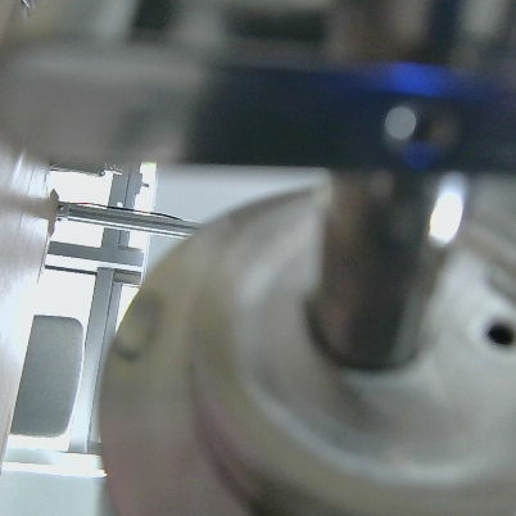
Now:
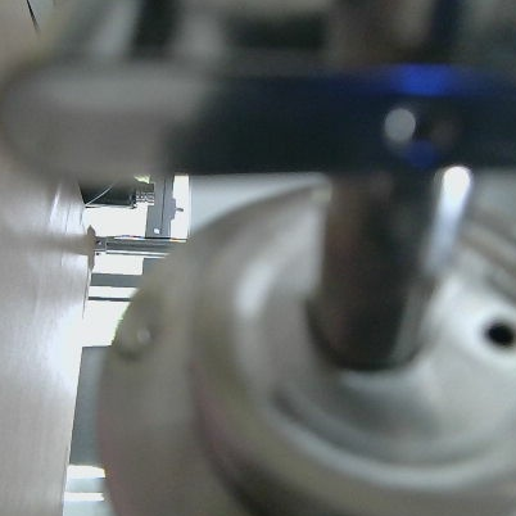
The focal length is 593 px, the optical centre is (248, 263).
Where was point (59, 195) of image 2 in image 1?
[24, 154]
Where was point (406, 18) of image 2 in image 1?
moved
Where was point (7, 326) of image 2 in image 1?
out of view
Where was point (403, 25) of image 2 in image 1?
moved
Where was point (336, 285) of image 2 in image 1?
moved
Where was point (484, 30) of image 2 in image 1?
moved
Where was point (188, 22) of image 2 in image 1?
moved
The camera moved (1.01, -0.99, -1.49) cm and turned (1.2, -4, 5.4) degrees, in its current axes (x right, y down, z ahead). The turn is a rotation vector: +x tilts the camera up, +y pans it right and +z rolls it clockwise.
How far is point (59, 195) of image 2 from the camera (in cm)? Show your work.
Same point in image 1: (24, 154)
Lens distortion: small
Corrected for the turn = (24, 154) rotated by (-1.2, 4, -5.4) degrees = (62, 188)
Parallax in y = 188 - 195 = -7 px, too small to triangulate
Estimated depth: about 91.0 cm
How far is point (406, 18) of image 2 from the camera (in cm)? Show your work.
Same point in image 1: it moved, so can't triangulate
Estimated depth: about 10.0 cm
